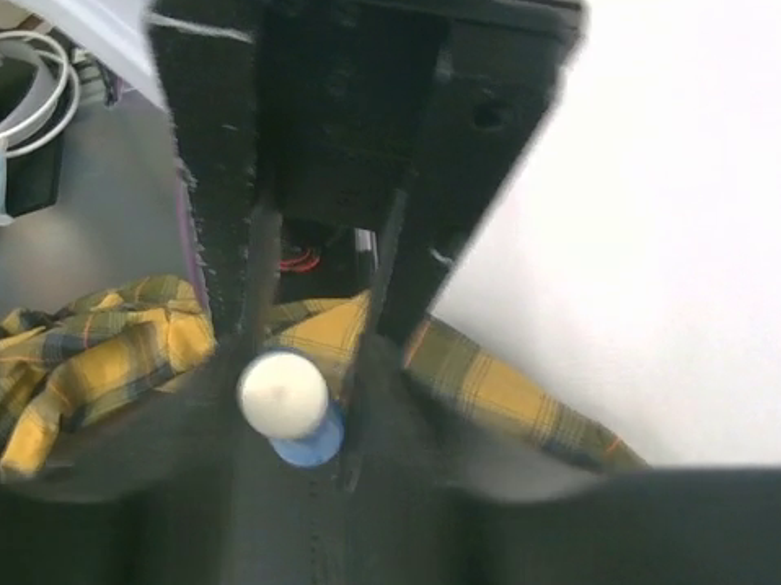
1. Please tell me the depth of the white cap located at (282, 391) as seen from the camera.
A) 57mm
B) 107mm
B) 107mm
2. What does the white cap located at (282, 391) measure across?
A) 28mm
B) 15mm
B) 15mm
